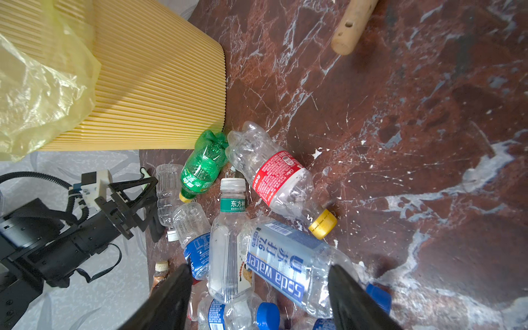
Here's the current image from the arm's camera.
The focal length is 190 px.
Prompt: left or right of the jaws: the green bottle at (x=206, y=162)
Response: left

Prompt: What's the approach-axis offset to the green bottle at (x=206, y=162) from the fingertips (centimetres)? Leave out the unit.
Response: 21.7

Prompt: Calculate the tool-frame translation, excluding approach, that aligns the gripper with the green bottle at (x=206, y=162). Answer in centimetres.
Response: 8.1 left; 4.4 down

